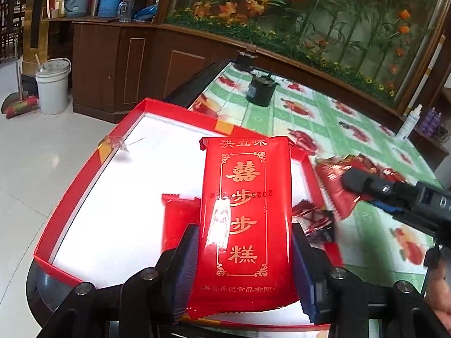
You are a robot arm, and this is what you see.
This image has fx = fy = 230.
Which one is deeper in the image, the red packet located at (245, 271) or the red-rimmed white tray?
the red-rimmed white tray
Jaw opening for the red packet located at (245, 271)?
4.4 cm
